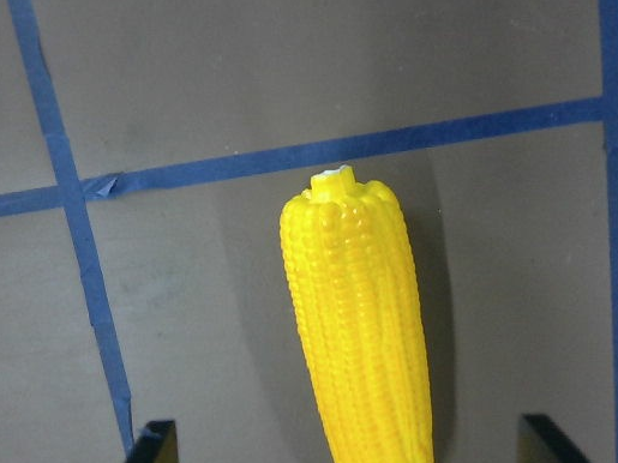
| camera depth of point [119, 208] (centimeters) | 24.6 |
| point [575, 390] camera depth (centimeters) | 26.4 |
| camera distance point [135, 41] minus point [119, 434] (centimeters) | -4.4 |
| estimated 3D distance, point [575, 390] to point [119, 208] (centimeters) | 22.7 |
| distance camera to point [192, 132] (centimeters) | 23.8 |
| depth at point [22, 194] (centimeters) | 24.5 |
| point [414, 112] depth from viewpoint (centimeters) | 23.4 |
